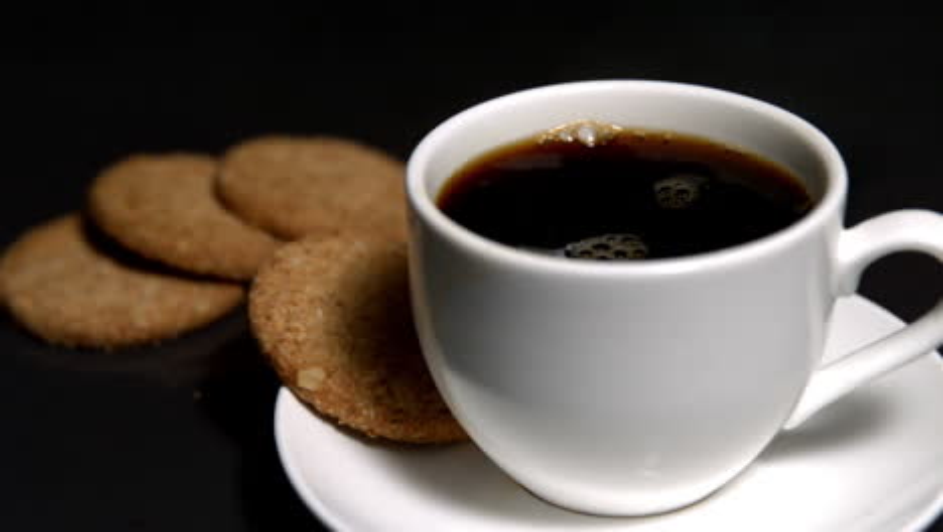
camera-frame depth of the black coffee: 36 cm
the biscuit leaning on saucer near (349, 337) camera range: 39 cm
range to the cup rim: 31 cm
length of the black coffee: 7 cm
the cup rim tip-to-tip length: 8 cm
